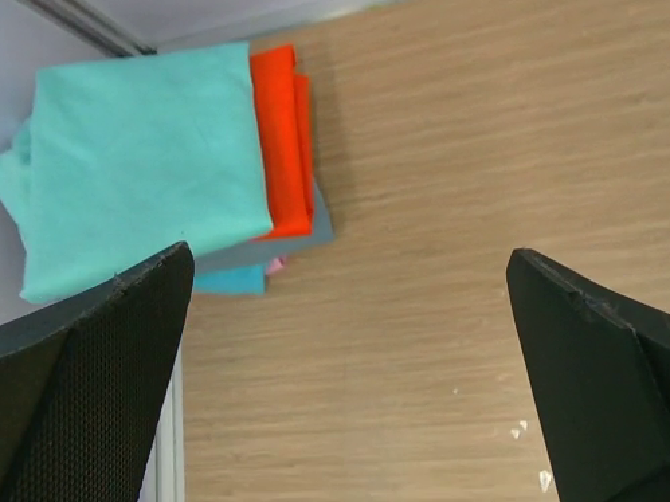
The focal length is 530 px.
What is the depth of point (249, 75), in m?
0.490
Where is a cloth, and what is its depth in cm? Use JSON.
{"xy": [279, 99], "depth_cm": 48.4}
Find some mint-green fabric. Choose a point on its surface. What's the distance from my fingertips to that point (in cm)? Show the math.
Where the fingertips would meet: pixel (354, 258), depth ≈ 14.9 cm
Mint-green fabric: pixel (140, 144), depth ≈ 46.5 cm
Ahead = object depth − fingertip depth = 46.5 − 14.9 = 31.6 cm
Right of the fingertips ≈ -19.7 cm
Down from the fingertips ≈ -6.2 cm
Straight-line distance = √(ahead² + right² + down²) = √(31.6² + (-19.7)² + (-6.2)²) = 37.8 cm
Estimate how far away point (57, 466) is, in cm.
8.2
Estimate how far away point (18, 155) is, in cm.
45.6
